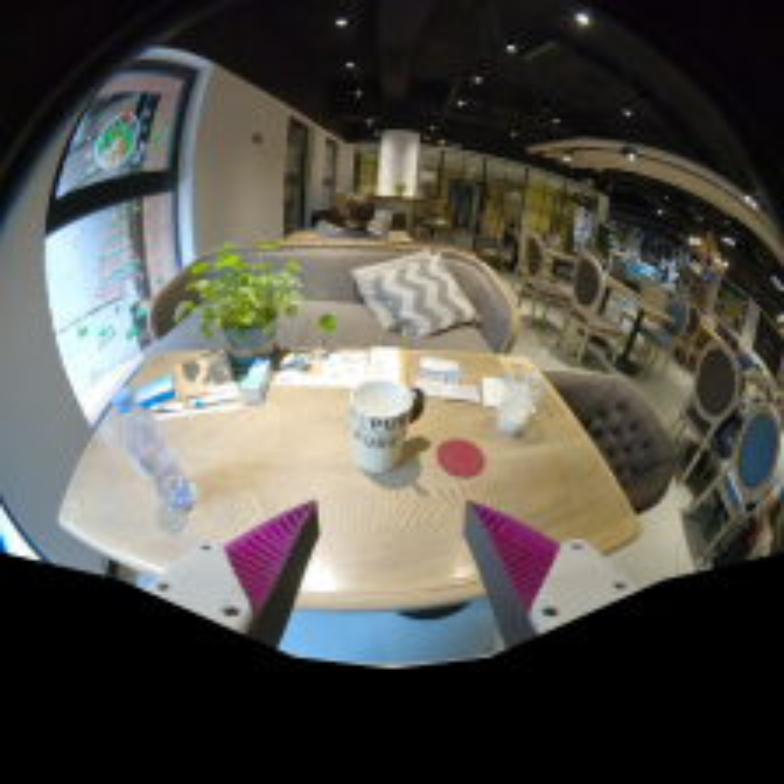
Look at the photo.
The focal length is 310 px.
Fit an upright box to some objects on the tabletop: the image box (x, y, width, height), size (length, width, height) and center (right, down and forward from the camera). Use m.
white mug: [350, 378, 74, 94], [0.108, 0.094, 0.129], [-0.013, 0.058, 0.481] m

